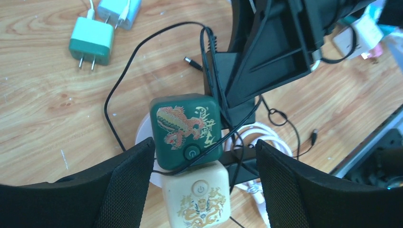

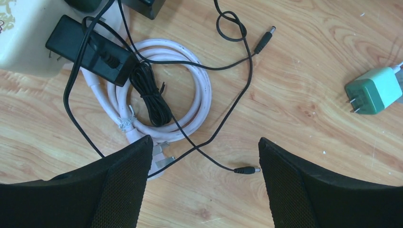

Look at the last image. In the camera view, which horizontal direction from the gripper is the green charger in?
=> Right.
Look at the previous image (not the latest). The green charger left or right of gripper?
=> Left.
